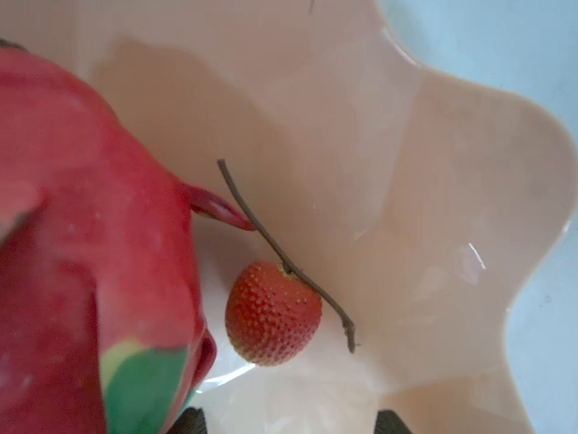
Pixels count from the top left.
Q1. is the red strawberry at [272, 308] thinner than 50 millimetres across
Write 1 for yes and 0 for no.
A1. 1

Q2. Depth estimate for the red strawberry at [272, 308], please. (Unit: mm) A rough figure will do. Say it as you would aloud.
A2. One hundred twelve millimetres

